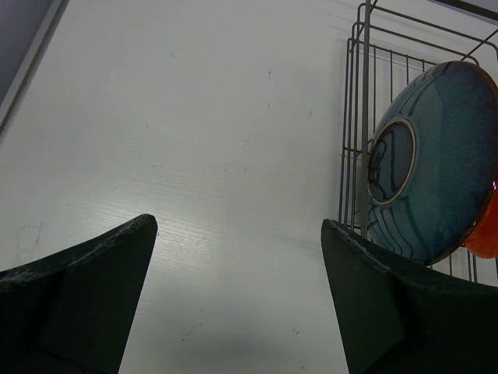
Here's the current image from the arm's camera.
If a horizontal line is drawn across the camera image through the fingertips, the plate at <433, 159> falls above it.
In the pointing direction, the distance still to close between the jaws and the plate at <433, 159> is 11 centimeters.
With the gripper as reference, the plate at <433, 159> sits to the right.
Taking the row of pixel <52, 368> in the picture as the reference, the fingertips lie above it.
